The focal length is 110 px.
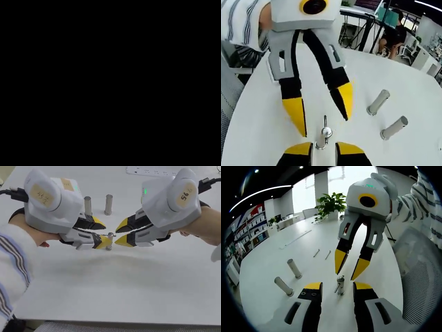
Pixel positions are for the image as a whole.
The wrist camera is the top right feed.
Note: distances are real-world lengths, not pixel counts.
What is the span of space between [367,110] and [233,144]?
28.2 cm

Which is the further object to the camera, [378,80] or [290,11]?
[378,80]

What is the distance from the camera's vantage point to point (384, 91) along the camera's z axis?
0.196 meters

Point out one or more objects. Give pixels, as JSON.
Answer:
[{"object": "cotter pin", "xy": [324, 122]}, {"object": "metal pin", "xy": [322, 137]}]

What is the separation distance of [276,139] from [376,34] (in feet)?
6.740

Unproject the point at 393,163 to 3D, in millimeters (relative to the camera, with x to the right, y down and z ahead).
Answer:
(131, 152, 149)

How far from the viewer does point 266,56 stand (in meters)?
0.316

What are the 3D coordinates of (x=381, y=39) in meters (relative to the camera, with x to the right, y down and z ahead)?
(0.989, -0.855, 1.905)

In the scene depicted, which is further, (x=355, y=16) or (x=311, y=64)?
(x=355, y=16)

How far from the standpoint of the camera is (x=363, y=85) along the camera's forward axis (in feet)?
0.982

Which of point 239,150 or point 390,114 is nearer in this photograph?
point 239,150

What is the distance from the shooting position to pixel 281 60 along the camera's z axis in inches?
4.36

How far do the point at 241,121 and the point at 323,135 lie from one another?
0.540 feet

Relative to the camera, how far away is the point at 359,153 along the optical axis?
0.074 metres

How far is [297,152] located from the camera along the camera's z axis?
79 mm

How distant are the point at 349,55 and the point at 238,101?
1.257 ft

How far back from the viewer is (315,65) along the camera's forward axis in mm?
320

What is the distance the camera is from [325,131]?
0.117 metres
